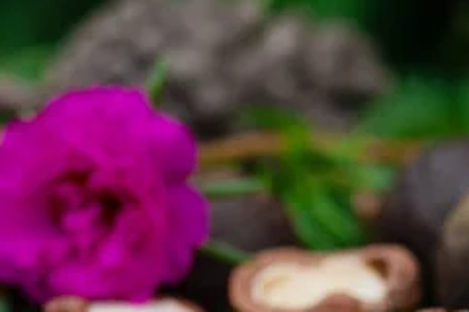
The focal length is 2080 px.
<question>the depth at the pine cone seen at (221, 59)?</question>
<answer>14.8 inches</answer>
